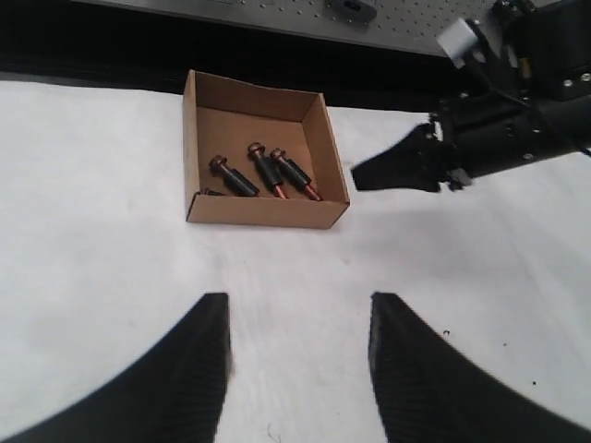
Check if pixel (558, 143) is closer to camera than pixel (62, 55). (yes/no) Yes.
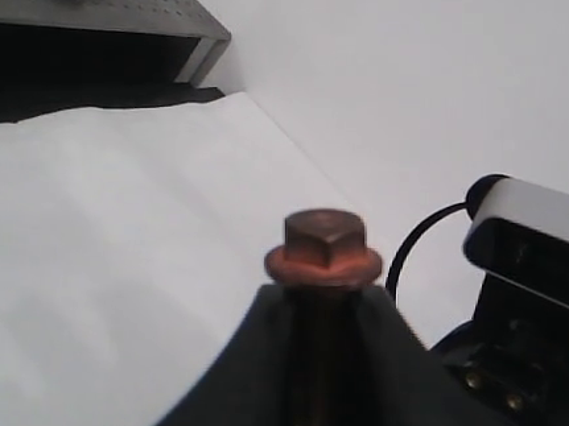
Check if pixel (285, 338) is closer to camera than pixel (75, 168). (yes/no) Yes.
